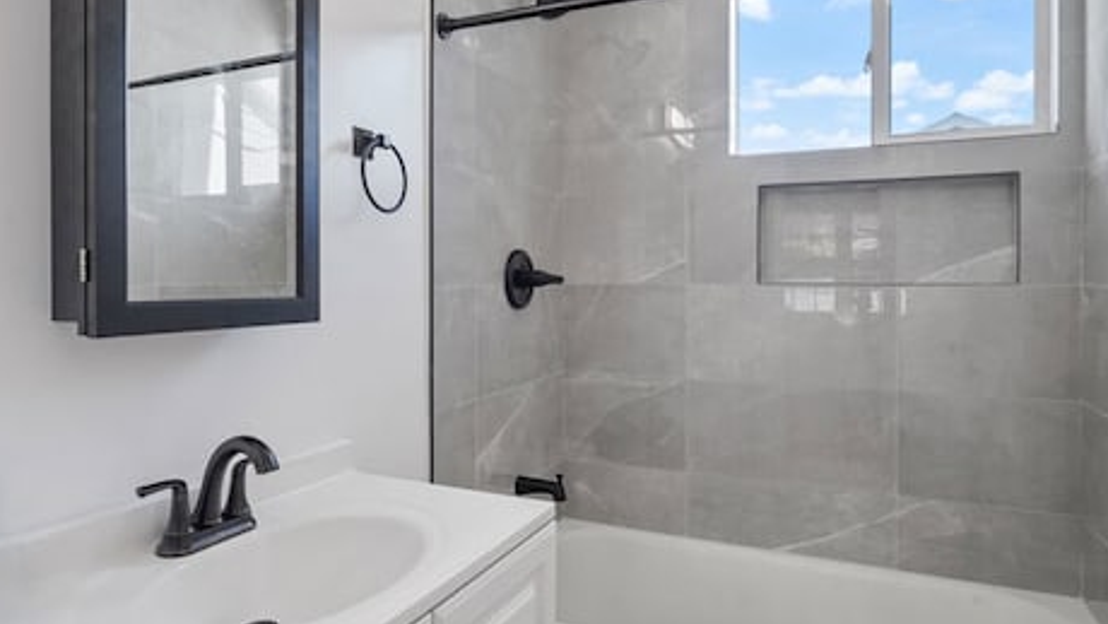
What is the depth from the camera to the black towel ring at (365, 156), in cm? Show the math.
Opposite edges: (368, 128), (389, 215)
True size across the line of sight ~ 21.0 cm
Apparent size = sqrt((389 - 368)**2 + (215 - 128)**2) = 89 px
Focal length ~ 670 px
Distance = focal length * true size / apparent size = 670 * 21.0 / 89 = 158.1 cm
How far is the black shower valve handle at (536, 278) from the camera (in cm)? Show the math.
Opposite edges: (503, 279), (564, 279)
True size across the line of sight ~ 20.8 cm
Apparent size = 564 - 503 = 61 px
Distance = focal length * true size / apparent size = 670 * 20.8 / 61 = 228.5 cm
